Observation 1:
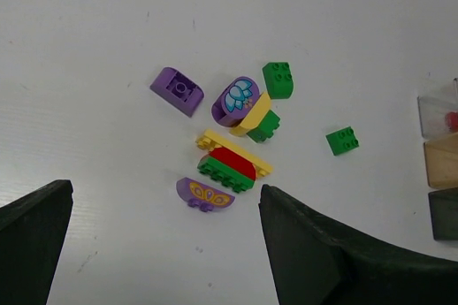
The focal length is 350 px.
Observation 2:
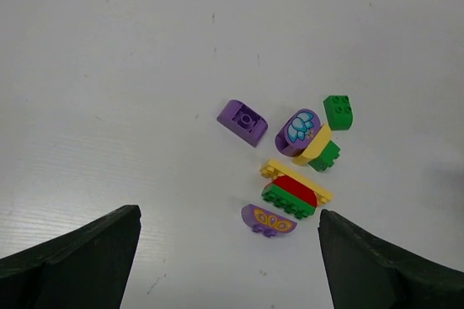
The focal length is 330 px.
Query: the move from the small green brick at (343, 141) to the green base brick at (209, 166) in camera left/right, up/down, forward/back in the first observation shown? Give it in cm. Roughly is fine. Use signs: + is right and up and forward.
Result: -19, -3, -8
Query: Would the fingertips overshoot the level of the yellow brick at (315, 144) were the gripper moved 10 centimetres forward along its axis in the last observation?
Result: No.
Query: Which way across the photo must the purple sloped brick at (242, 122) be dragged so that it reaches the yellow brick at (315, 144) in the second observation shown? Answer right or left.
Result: right
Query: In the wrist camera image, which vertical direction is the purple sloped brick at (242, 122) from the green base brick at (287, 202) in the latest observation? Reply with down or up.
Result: up
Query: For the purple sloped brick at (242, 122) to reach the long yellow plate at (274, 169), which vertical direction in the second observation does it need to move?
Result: down
